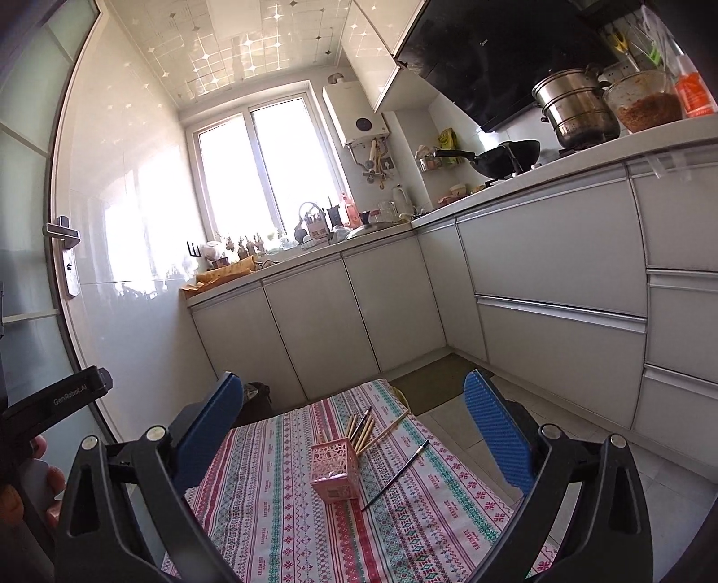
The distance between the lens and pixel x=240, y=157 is 5.9 feet.
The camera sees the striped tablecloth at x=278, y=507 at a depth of 1.3 feet.
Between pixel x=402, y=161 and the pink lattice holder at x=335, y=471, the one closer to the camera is the pink lattice holder at x=335, y=471.
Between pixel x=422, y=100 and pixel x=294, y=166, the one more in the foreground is pixel x=422, y=100.
